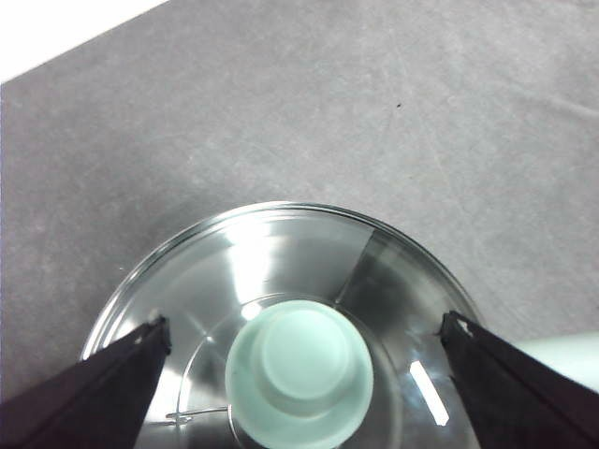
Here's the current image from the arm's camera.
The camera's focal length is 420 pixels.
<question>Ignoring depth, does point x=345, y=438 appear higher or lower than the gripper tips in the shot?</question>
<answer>lower</answer>
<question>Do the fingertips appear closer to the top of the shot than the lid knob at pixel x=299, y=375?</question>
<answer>yes</answer>
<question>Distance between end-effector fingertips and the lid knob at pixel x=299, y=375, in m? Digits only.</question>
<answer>0.014</answer>
